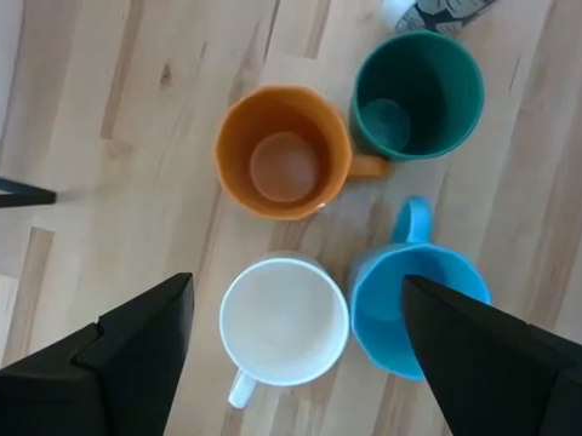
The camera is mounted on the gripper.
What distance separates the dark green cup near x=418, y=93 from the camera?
About 12.3 in.
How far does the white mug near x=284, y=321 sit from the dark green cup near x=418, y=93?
About 8.2 in.
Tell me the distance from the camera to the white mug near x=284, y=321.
About 12.7 in.
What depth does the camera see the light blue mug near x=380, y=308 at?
About 13.6 in.
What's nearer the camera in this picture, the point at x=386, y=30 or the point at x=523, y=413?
The point at x=523, y=413.
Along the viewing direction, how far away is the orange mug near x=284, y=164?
About 13.5 in.
